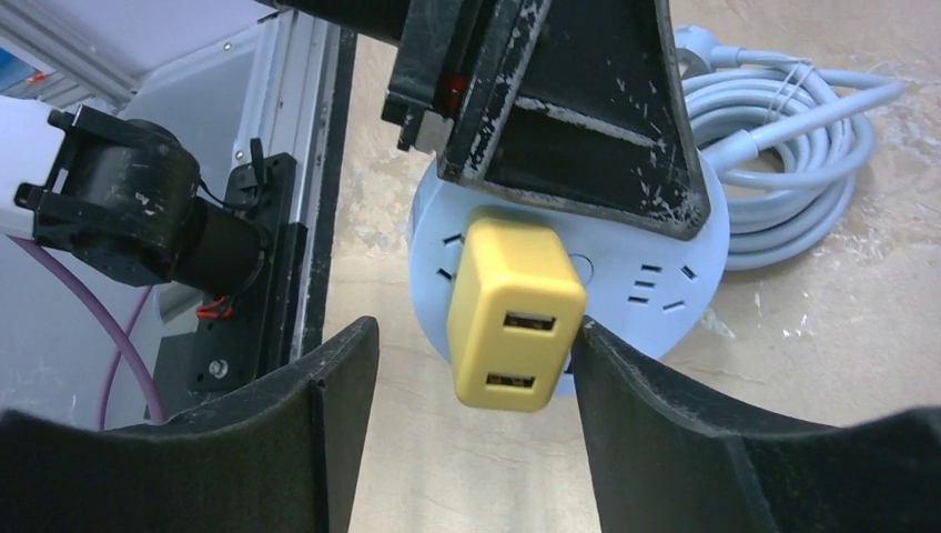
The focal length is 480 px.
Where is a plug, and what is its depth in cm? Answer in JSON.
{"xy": [517, 297], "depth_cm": 11.0}
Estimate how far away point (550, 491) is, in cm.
25.2
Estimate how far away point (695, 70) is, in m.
0.272
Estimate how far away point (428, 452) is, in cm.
28.5
